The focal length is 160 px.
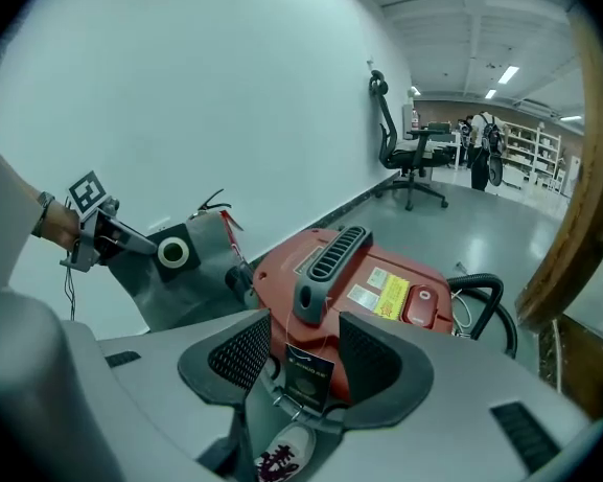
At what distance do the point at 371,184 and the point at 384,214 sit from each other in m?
0.432

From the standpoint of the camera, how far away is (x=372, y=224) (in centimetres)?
107.9

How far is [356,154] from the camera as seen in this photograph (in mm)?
1108

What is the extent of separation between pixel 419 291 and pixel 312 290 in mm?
127

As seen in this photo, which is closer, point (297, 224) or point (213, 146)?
point (213, 146)

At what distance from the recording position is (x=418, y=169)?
115.5 centimetres

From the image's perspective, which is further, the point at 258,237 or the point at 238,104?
the point at 258,237

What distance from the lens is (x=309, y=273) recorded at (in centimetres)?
14.7

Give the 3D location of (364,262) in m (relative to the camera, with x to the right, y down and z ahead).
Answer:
(0.082, 0.029, 0.198)

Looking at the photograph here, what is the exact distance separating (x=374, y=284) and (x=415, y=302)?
50 mm

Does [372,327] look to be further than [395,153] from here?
No

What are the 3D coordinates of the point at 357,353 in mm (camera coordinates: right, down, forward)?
(34, 70, 83)

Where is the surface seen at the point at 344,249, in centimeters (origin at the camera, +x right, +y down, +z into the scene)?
(4.7, 0.9, 17.0)

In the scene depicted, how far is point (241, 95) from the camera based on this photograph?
1.554ft

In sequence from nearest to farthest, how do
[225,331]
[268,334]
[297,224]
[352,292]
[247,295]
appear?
[225,331] < [268,334] < [352,292] < [247,295] < [297,224]

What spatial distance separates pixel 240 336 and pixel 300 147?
869mm

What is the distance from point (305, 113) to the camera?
69.4 centimetres

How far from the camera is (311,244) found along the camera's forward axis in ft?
0.807

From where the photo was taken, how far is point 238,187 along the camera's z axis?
623 mm

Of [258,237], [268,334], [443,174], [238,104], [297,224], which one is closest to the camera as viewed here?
[268,334]

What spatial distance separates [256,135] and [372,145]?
113.8 centimetres

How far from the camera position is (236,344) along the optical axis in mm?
73

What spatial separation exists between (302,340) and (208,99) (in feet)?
2.462
